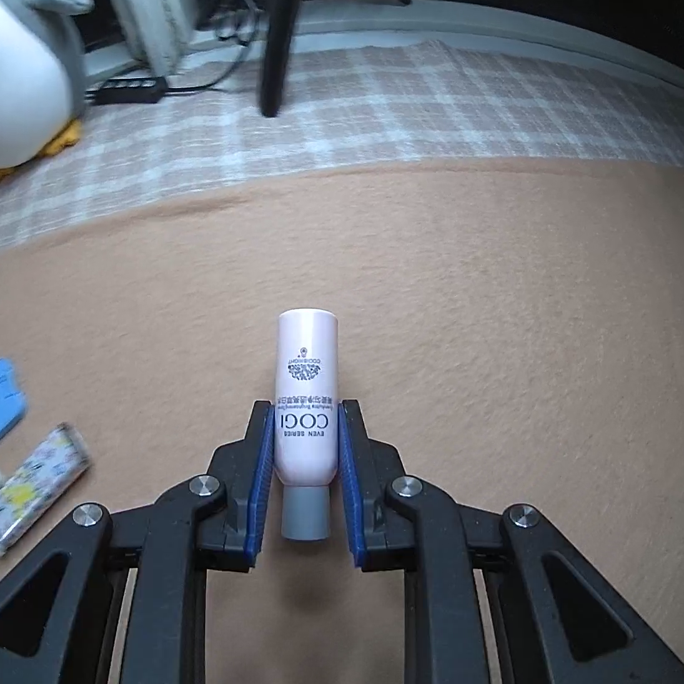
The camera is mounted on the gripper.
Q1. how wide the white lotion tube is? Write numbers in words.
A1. Two centimetres.

